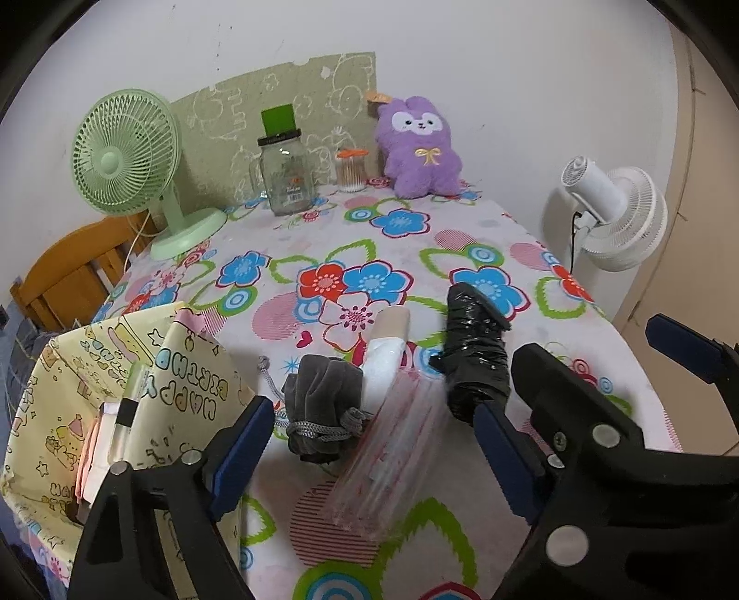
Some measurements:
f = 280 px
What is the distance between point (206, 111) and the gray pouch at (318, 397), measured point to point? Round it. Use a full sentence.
Measured in 3D, the distance from point (206, 111) to the gray pouch at (318, 397) is 60 cm.
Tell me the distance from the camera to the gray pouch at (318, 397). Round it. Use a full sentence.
The camera sees the gray pouch at (318, 397) at a depth of 14 cm.
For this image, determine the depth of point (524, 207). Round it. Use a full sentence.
Looking through the camera, point (524, 207) is about 62 cm away.
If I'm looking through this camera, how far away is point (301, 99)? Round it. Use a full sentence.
From where the picture was taken, point (301, 99) is about 41 cm away.
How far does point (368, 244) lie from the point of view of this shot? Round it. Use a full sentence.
Relative to the camera, point (368, 244) sits at a depth of 34 cm.
